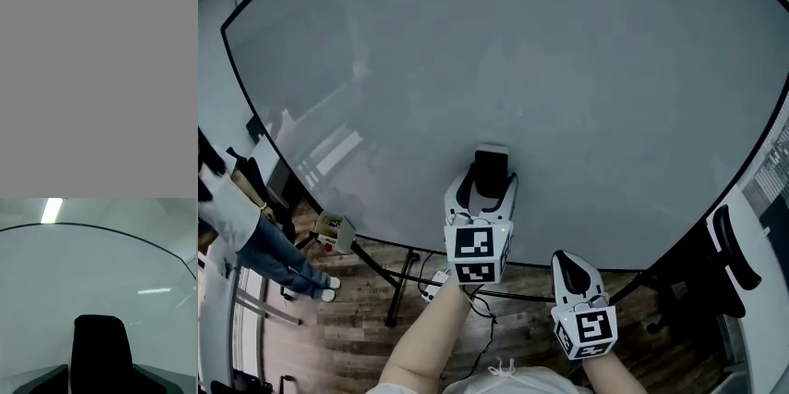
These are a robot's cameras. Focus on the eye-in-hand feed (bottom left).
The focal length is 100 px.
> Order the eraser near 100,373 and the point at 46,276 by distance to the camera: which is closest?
eraser near 100,373
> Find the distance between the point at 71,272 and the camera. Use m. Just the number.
0.16
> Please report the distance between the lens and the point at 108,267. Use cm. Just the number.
19
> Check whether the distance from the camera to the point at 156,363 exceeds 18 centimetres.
No
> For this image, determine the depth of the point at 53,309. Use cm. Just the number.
12
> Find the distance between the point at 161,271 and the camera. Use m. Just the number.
0.26
